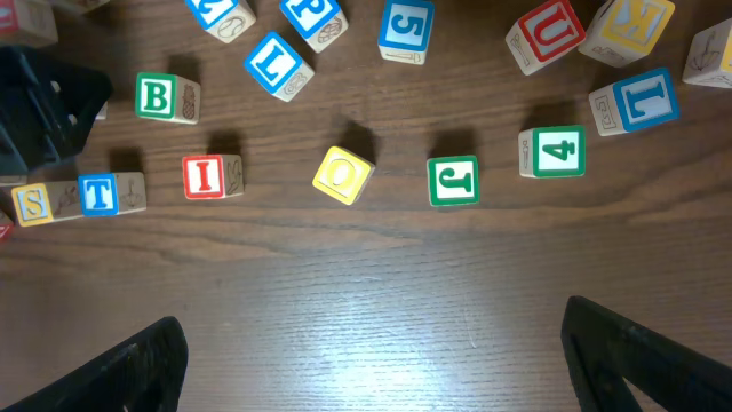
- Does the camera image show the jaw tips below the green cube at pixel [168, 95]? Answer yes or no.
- Yes.
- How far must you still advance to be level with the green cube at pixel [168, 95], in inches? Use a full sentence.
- The green cube at pixel [168, 95] lies ahead of the gripper tips, along the gripper axis, by 7.3 in.
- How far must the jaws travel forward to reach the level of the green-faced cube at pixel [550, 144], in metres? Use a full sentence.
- Measured along the approach axis, the fingertips are short of the green-faced cube at pixel [550, 144] by 0.146 m.
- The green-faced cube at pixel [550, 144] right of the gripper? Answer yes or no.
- Yes
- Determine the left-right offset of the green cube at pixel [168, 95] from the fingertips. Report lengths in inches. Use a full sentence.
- The lateral shift required before the jaws line up with the green cube at pixel [168, 95] is 5.2 in left.
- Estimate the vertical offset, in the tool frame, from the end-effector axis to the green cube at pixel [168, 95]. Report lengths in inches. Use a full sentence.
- In the end effector's frame, the vertical correction needed to align with the green cube at pixel [168, 95] is 1.3 in up.
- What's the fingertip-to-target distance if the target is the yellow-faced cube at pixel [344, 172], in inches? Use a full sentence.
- The gap from the gripper tips to the yellow-faced cube at pixel [344, 172] is around 6.1 in.
